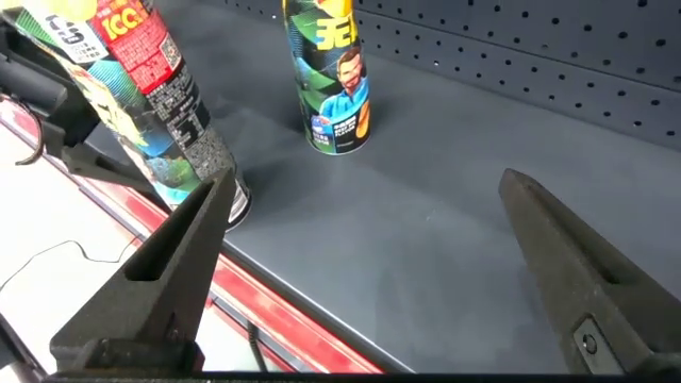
Prompt: Range to the spot at pixel 519,46 in inches? Use a full sentence.
Response: From the lens, the spot at pixel 519,46 is about 12.5 in away.

Prompt: Range to the spot at pixel 431,105 in inches? Use a full sentence.
Response: From the lens, the spot at pixel 431,105 is about 14.0 in away.

Prompt: Range to the spot at pixel 334,33 in inches? Use a full sentence.
Response: From the lens, the spot at pixel 334,33 is about 8.9 in away.

Prompt: Range to the spot at pixel 505,99 in inches? Use a full sentence.
Response: From the lens, the spot at pixel 505,99 is about 14.0 in away.

Prompt: Range to the spot at pixel 62,244 in inches? Use a full sentence.
Response: From the lens, the spot at pixel 62,244 is about 53.1 in away.

Prompt: Range to the spot at pixel 488,176 in inches? Use a full sentence.
Response: From the lens, the spot at pixel 488,176 is about 11.6 in away.

Prompt: Estimate the camera's range to the spot at pixel 401,296. Answer in inches. Use a full sentence.
Response: The depth at the spot at pixel 401,296 is 9.3 in.

